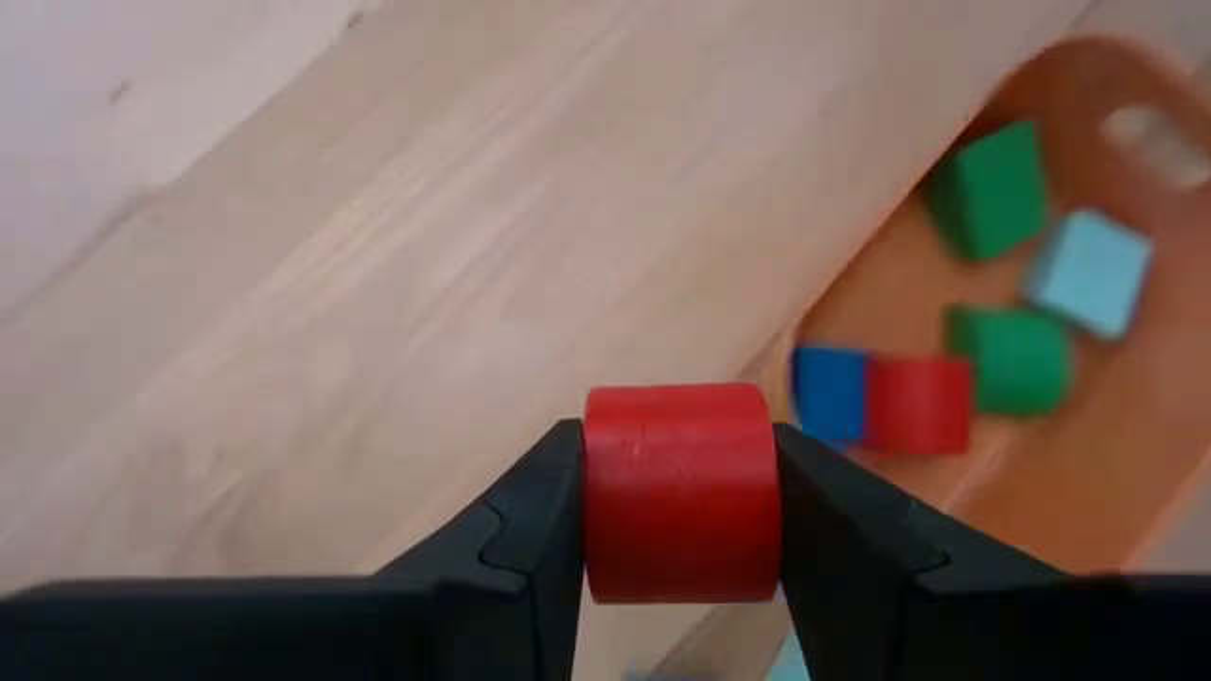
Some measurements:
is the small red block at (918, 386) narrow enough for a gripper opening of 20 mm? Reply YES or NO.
NO.
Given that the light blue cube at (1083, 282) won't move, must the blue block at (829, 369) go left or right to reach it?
Right.
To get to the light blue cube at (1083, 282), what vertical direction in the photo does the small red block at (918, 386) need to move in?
Up.
